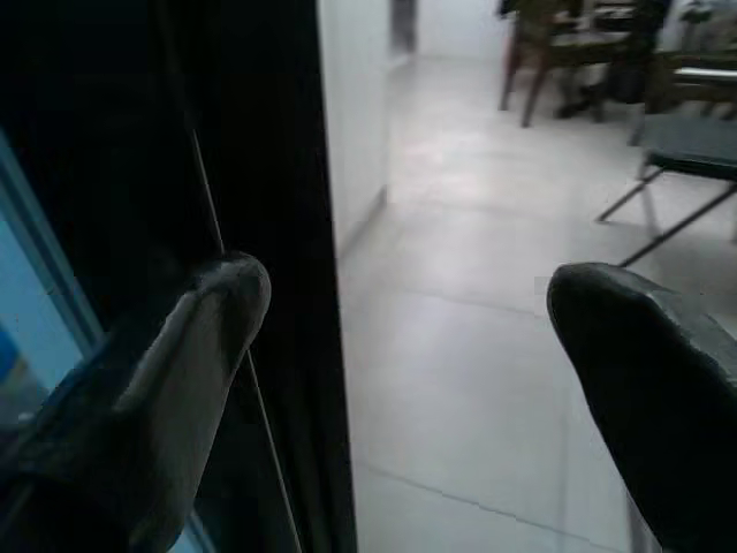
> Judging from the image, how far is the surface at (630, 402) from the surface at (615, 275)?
22 millimeters.
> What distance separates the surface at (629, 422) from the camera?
76 millimeters.
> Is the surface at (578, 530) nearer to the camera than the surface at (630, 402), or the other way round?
The surface at (630, 402).
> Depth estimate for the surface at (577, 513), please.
842 millimeters.
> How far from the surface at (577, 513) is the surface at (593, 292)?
932 millimeters.
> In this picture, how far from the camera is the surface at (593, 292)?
86 millimeters.
